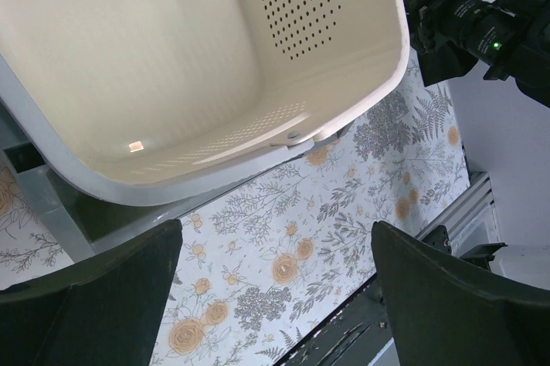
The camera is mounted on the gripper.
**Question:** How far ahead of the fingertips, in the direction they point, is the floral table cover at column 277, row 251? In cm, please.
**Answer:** ~13.6 cm

